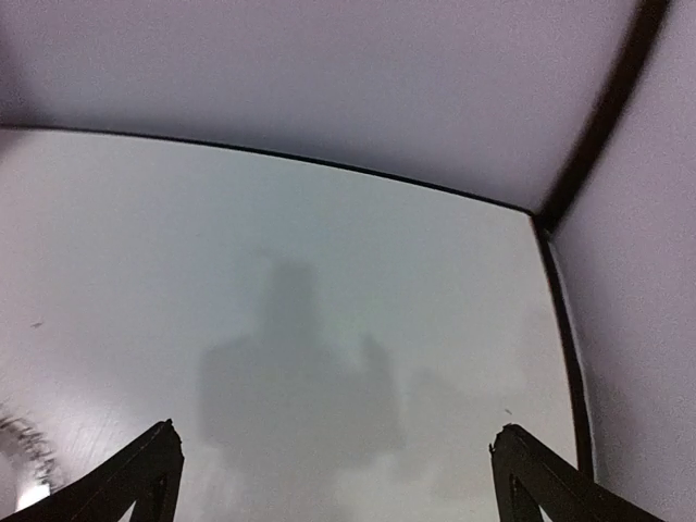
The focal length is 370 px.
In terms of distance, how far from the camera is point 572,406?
0.901 feet

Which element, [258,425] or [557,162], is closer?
[258,425]

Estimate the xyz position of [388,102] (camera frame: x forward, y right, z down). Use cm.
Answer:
(43.7, 6.4, -20.0)

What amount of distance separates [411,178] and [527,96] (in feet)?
0.66

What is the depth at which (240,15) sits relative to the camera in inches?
15.00

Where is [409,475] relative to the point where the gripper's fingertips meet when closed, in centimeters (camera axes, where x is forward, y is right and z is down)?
(13.8, 5.0, 10.0)

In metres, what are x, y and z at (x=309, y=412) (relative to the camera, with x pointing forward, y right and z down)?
(0.259, -0.021, 0.111)

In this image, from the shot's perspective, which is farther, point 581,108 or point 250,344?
point 581,108

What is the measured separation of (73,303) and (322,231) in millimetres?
266

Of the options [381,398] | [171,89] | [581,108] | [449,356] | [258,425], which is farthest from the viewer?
[171,89]

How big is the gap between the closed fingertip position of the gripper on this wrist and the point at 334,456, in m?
0.17

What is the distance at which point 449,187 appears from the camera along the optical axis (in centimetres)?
50.9

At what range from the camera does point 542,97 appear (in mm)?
381

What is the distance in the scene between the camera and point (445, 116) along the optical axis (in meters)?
0.43

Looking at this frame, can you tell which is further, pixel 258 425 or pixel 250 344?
pixel 250 344

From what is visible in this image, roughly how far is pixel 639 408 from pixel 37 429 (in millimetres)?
527

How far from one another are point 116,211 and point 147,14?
0.28 m

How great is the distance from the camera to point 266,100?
46.5 cm

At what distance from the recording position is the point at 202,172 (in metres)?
0.45

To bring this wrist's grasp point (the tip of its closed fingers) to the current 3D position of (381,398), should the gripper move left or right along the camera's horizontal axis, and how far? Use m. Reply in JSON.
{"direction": "right", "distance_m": 0.033}

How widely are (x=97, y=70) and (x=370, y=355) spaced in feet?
1.93

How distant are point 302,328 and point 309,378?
47 millimetres

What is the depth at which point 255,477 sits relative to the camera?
22.0 centimetres

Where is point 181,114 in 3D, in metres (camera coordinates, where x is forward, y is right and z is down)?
(0.501, -0.239, -0.223)

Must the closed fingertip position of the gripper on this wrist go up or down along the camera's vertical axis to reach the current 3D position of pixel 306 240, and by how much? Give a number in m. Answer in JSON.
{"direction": "up", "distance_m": 0.073}

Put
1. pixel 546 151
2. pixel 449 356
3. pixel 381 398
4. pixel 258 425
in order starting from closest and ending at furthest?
pixel 258 425
pixel 381 398
pixel 449 356
pixel 546 151

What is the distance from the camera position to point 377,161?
503mm
